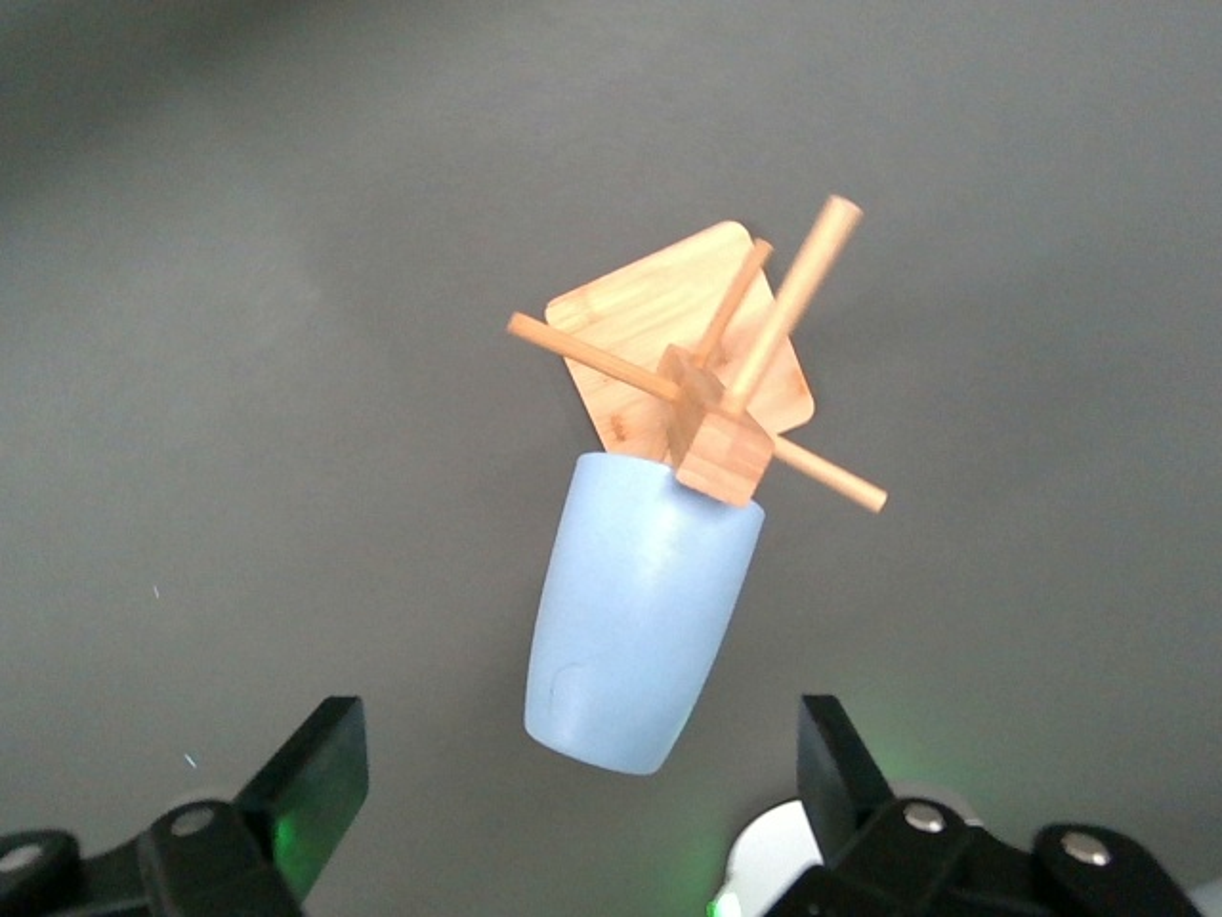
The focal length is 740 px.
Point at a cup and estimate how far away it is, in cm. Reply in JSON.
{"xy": [652, 554], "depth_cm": 24.2}
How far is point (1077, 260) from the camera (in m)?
0.54
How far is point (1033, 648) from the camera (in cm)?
60.5
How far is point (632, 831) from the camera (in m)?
0.66
